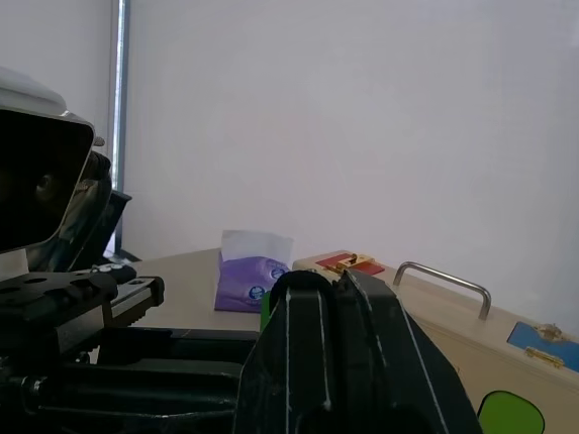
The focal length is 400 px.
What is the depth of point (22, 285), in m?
0.11
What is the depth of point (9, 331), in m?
0.09
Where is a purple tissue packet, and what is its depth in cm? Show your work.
Pixel: (246, 278)
Edges: (249, 311), (254, 256)
Apparent size = sqrt((254 - 249)^2 + (311 - 256)^2) = 55 px
True size ≈ 7.9 cm
Depth = focal length * true size / apparent size = 400 * 7.9 / 55 = 57.5 cm
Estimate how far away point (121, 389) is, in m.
0.09
